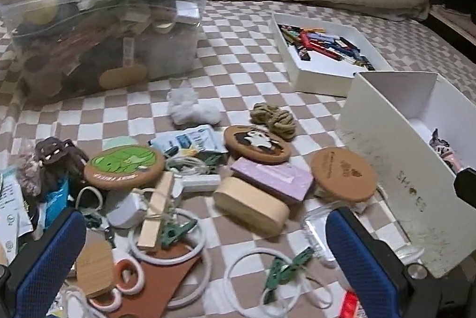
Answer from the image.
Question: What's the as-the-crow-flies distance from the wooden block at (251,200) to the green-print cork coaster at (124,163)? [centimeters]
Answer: 15.0 cm

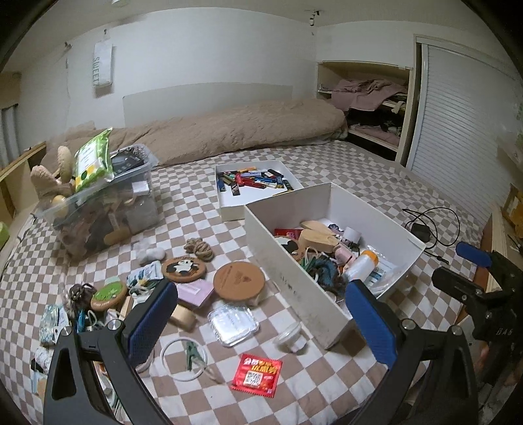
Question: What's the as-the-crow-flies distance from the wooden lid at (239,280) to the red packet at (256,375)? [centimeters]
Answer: 17.5 cm

